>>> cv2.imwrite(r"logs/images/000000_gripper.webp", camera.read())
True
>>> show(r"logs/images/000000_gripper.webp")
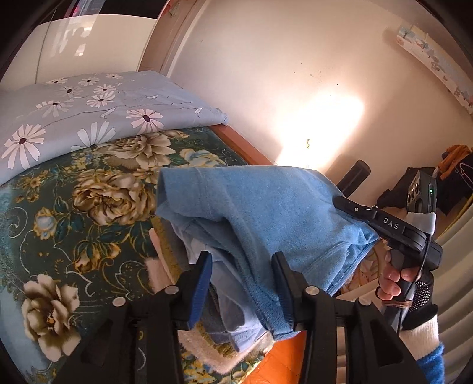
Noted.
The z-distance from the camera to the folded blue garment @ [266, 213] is 14.8 centimetres.
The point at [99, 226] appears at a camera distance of 28.6 centimetres.
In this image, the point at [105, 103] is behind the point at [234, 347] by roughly 34.7 centimetres.
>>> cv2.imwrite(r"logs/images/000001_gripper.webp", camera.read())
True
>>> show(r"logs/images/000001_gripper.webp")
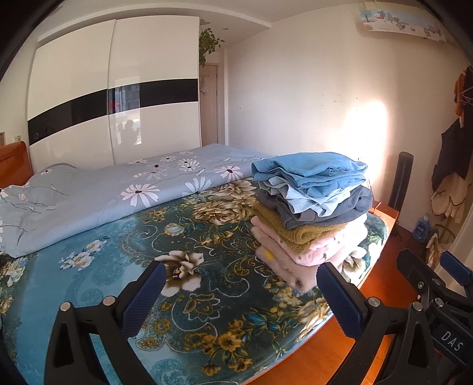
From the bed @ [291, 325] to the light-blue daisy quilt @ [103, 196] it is 94.1 centimetres.
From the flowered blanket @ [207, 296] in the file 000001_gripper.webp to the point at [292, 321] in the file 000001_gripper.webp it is 18.9 centimetres.
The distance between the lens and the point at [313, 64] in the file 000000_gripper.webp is 124.2 centimetres.
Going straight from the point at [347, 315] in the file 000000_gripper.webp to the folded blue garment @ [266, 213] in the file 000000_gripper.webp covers 10.1 centimetres.
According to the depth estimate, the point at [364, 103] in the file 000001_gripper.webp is 126.4 centimetres from the camera.
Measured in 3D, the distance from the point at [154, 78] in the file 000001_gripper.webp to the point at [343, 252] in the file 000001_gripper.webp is 212.8 centimetres.
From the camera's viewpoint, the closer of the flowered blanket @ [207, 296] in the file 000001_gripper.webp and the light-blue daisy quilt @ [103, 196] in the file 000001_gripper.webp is the flowered blanket.
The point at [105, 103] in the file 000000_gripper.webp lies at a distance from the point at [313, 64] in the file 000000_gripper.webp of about 174.8 centimetres.
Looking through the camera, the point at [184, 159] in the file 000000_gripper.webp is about 54.5 centimetres away.
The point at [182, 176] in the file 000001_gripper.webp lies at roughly 88.8 centimetres from the camera.
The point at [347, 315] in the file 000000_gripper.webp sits 6.2 centimetres from the camera.
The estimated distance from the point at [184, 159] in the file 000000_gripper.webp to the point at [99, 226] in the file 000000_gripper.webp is 34.1 centimetres.
